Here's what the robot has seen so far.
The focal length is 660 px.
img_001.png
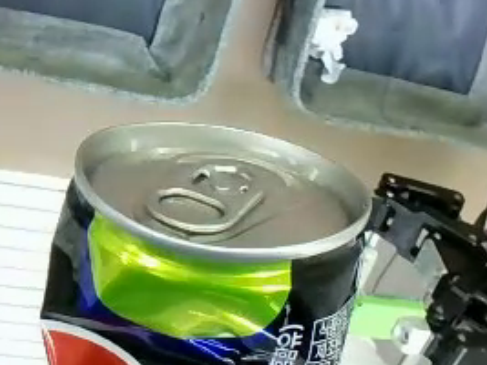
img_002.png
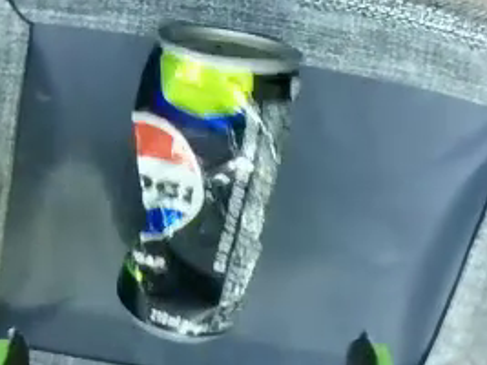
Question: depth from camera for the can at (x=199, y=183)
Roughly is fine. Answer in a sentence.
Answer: It's roughly 221 millimeters from the lens.

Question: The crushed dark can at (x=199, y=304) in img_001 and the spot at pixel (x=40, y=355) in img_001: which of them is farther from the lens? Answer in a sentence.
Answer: That's the spot at pixel (x=40, y=355) in img_001.

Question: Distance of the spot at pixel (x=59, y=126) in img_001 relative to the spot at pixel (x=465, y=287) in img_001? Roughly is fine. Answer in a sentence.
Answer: They're about 395 millimeters apart.

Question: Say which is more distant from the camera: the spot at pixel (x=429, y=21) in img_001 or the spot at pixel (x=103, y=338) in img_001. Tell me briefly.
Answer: The spot at pixel (x=429, y=21) in img_001, by depth.

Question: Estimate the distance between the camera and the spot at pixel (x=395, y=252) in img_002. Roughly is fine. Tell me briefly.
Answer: About 289 millimeters.

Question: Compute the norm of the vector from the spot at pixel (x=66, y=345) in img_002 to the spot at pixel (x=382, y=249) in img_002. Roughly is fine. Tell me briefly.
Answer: Looks like 152 millimeters.

